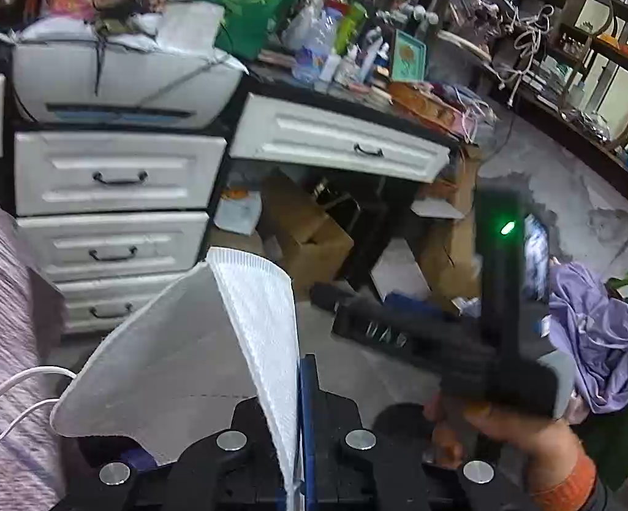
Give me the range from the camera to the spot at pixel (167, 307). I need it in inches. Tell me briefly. It's about 3.9 inches away.
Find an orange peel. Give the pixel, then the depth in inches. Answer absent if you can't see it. absent
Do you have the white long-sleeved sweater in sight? no
